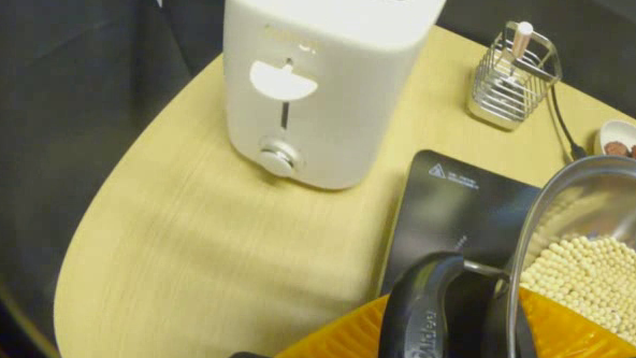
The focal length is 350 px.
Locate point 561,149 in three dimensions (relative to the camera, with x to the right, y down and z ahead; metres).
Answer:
(0.307, -0.035, 0.358)

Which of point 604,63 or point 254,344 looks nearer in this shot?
point 254,344

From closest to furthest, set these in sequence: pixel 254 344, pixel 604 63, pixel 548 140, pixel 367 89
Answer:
pixel 367 89 < pixel 254 344 < pixel 548 140 < pixel 604 63

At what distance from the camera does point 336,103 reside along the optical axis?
0.647ft

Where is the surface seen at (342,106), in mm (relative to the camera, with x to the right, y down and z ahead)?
(13, -47, 199)

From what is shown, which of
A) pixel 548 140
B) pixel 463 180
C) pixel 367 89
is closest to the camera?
pixel 367 89

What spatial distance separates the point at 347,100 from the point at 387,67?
0.03 m

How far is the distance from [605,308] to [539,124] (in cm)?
32.5

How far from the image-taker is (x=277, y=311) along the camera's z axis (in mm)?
234

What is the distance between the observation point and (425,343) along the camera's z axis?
8.3 cm

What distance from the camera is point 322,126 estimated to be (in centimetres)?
21.7

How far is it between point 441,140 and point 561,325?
0.935ft

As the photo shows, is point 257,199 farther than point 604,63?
No

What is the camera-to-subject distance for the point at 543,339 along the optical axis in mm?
81

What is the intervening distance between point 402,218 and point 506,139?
8.74 inches

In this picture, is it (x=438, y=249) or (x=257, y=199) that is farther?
(x=257, y=199)

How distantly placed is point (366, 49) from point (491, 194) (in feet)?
0.55

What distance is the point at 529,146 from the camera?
0.35m

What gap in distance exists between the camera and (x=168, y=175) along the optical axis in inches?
11.21

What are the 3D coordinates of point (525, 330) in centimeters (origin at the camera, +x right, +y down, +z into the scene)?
(5.8, 5.9, 8.6)

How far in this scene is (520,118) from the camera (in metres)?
0.34

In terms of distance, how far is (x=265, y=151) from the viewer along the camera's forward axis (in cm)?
24.8

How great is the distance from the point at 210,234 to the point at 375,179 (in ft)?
0.51
